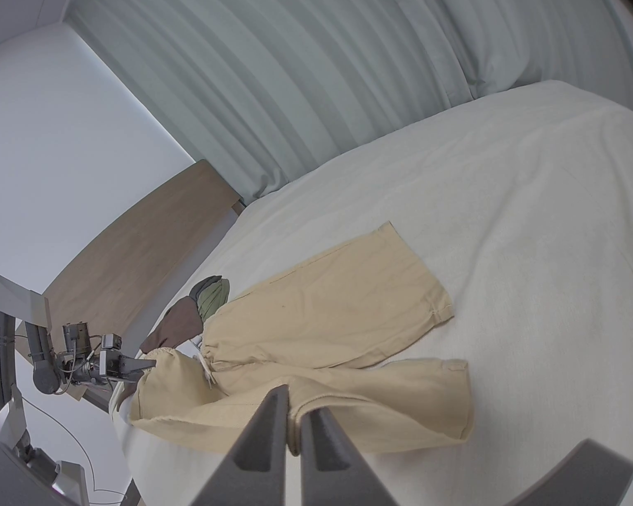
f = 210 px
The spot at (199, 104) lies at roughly 40.8 inches from the camera.
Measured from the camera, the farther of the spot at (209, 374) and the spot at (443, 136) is the spot at (443, 136).
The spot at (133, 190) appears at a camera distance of 37.1 inches.
